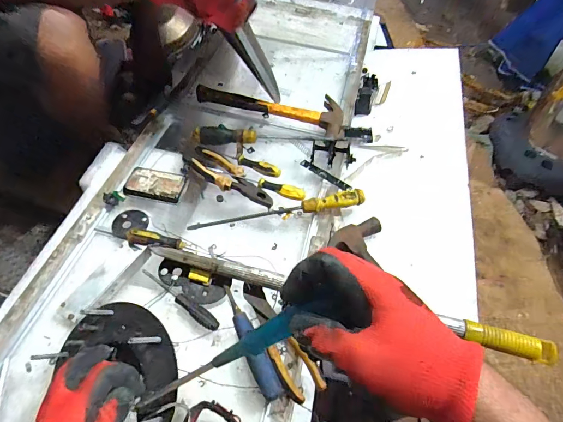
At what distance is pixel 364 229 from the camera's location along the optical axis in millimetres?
587

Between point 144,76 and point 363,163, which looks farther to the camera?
point 144,76

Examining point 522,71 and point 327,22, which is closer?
point 327,22

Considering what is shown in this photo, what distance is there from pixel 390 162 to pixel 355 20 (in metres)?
0.573

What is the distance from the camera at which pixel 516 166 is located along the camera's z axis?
1109 millimetres

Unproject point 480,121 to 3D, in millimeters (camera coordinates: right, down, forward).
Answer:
(683, -308, 1240)

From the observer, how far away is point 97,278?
51.9cm

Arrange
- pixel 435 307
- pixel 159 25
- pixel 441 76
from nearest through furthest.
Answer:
pixel 435 307 → pixel 441 76 → pixel 159 25

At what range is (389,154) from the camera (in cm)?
70.9

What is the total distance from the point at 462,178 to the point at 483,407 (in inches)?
20.81

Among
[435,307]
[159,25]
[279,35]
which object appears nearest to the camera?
[435,307]

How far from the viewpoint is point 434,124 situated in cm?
75.8

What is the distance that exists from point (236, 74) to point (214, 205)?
0.345 m

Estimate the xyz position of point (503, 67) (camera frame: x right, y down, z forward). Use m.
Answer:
(0.872, -0.565, 1.420)

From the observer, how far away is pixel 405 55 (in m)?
0.935

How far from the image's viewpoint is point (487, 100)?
1.363 meters

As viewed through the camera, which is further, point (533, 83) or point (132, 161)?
point (533, 83)

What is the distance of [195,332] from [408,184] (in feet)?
1.490

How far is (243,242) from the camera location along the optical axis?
24.35 inches

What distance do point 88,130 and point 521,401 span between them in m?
0.956

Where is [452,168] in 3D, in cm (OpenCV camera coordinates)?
(32.0, -8.0, 67.6)

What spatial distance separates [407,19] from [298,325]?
5.554 ft

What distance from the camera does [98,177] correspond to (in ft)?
2.152
